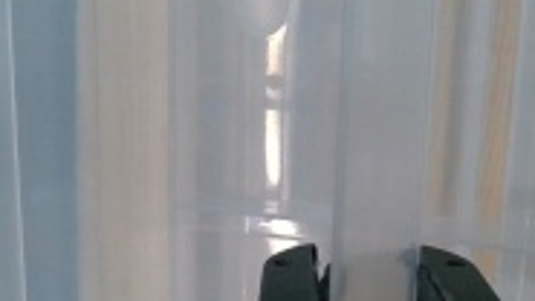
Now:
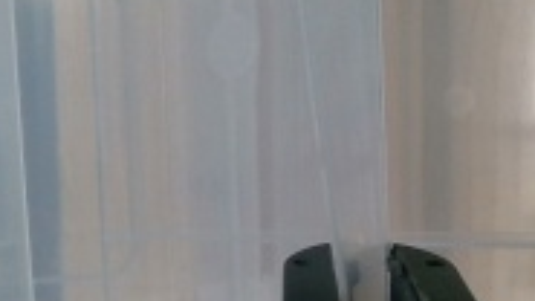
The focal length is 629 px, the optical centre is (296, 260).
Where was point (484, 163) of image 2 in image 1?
out of view
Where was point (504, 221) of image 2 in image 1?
out of view
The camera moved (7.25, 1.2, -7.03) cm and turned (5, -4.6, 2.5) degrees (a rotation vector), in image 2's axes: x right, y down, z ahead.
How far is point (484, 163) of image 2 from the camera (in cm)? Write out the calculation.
In image 1: out of view, so can't triangulate
Estimated depth ≈ 28.2 cm
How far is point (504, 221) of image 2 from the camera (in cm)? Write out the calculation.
In image 1: out of view, so can't triangulate
Estimated depth ≈ 27.9 cm
